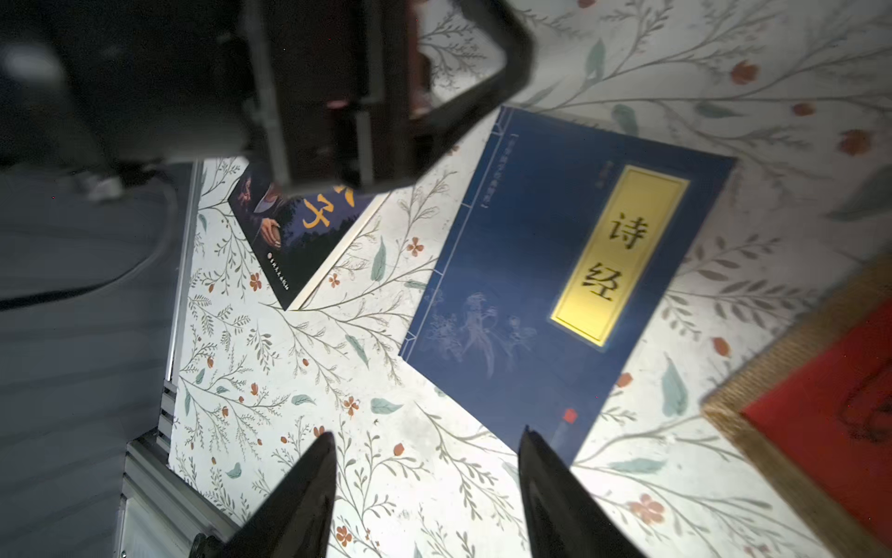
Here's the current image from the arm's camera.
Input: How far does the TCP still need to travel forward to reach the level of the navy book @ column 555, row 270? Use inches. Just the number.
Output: 4.7
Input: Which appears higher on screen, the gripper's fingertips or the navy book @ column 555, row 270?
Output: the navy book @ column 555, row 270
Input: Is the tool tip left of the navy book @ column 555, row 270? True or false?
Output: true
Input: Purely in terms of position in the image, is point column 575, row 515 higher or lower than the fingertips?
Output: lower
